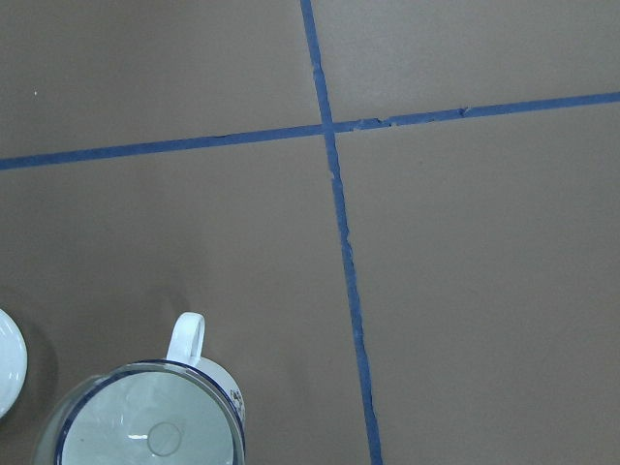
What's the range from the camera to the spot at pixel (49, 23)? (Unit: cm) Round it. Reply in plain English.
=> The spot at pixel (49, 23) is at a depth of 40 centimeters.
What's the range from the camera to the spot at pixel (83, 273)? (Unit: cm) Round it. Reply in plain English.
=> The spot at pixel (83, 273) is at a depth of 37 centimeters.
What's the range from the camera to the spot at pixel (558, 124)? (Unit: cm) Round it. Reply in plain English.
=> The spot at pixel (558, 124) is at a depth of 42 centimeters.
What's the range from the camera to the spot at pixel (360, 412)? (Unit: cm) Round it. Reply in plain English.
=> The spot at pixel (360, 412) is at a depth of 37 centimeters.
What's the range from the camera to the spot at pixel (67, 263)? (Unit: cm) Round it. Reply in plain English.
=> The spot at pixel (67, 263) is at a depth of 37 centimeters.
